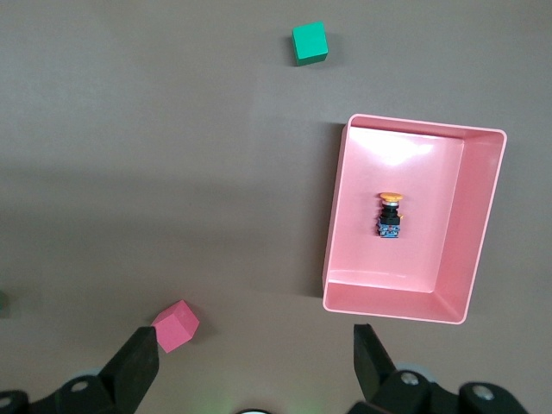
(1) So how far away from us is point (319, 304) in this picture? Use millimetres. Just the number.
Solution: 660
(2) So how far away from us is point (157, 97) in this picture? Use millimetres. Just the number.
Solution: 594
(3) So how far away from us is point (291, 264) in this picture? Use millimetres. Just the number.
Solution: 646
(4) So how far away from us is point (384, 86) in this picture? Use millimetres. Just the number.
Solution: 581
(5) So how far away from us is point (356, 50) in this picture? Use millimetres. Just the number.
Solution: 571
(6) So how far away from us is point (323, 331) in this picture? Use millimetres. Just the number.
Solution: 671
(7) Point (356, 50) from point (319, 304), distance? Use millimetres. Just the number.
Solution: 474
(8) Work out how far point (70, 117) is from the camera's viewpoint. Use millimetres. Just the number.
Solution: 603
